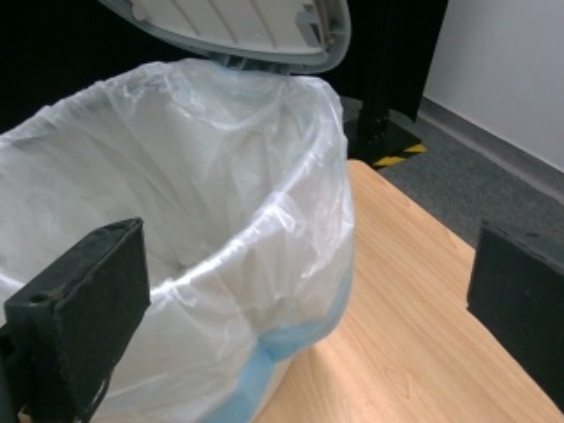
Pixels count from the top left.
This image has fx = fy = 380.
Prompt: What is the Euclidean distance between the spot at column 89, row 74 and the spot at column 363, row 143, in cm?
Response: about 108.7 centimeters

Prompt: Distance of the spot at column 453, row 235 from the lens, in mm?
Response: about 479 millimeters

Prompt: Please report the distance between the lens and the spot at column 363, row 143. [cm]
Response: about 166.6 centimeters

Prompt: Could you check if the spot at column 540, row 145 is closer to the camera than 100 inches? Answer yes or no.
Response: yes

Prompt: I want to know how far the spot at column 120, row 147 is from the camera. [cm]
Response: about 30.0 centimeters

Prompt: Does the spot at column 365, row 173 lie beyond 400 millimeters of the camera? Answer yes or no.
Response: yes

